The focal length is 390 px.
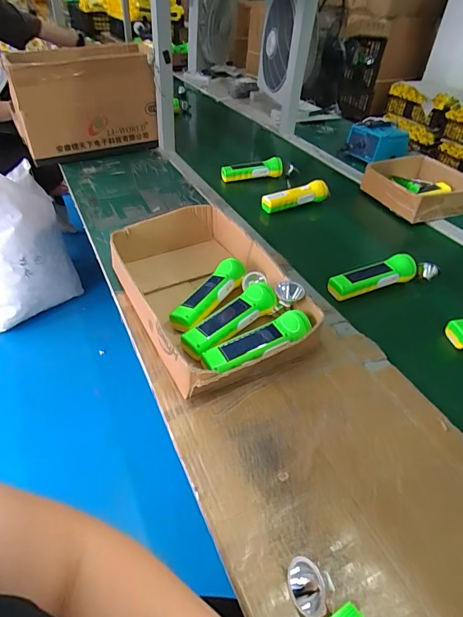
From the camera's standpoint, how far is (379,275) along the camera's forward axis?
0.712 metres

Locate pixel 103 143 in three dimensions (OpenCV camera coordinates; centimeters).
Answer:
(-36.1, -46.4, 106.6)

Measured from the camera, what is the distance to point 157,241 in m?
0.756

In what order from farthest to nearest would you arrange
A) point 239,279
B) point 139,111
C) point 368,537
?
1. point 139,111
2. point 239,279
3. point 368,537

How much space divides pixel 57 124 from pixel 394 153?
3.211ft

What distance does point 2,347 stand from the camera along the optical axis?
1.474 m

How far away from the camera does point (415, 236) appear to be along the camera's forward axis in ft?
3.125

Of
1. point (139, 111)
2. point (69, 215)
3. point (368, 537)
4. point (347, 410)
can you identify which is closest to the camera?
point (368, 537)

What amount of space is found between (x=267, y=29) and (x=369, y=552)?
1.635 metres

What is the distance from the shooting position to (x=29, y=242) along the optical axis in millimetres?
1394

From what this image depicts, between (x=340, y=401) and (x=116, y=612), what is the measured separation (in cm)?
35.8

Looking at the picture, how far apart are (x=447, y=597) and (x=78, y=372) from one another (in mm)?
1275

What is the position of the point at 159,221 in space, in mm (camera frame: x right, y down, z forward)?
(-139, -169, 741)

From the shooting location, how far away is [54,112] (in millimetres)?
1023

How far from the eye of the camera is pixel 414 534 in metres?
0.428

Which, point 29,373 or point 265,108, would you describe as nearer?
point 29,373

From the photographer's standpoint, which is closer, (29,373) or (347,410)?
(347,410)

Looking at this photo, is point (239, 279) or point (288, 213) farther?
point (288, 213)

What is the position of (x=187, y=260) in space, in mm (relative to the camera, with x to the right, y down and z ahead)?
(-89, -98, 789)

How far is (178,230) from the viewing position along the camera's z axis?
769 millimetres

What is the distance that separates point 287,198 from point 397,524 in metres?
0.697

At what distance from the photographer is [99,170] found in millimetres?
1044

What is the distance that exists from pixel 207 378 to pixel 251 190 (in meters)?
0.731
